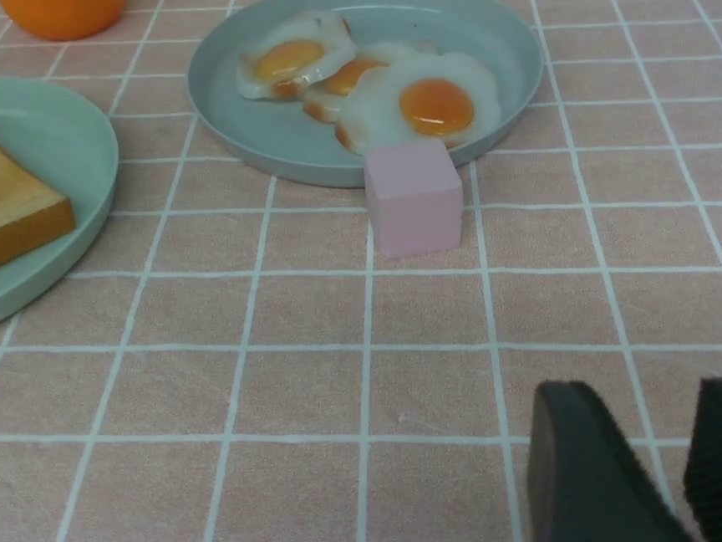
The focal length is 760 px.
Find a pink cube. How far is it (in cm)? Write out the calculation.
Pixel: (411, 175)
Endpoints: (407, 143), (422, 253)
Span in the image = √((422 - 407)² + (253 - 143)²) = 111 px
Actual span ≈ 4.6 cm
Distance = focal length × actual span / span in the image = 760 × 4.6 / 111 = 31.5 cm
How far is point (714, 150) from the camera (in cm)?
35.6
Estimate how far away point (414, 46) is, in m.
0.431
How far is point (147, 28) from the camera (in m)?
0.480
